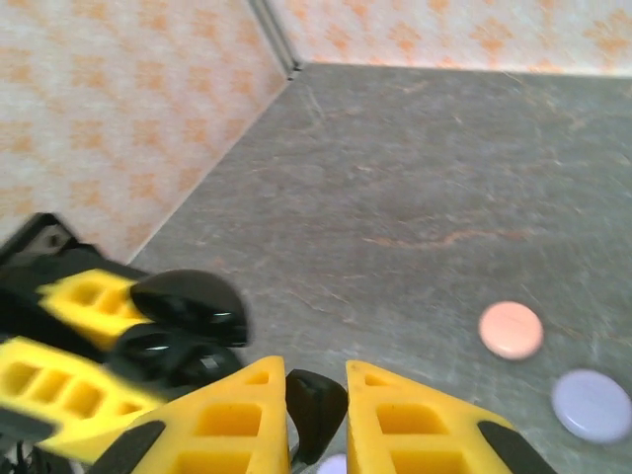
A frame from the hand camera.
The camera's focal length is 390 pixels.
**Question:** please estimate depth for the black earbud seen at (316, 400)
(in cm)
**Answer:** 8.4 centimeters.

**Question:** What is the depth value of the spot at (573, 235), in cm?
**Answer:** 36.9 centimeters.

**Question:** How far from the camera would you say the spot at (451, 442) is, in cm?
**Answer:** 5.8 centimeters.

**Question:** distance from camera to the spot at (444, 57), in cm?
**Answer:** 60.6 centimeters.

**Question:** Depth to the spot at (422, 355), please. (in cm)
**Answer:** 36.2 centimeters.

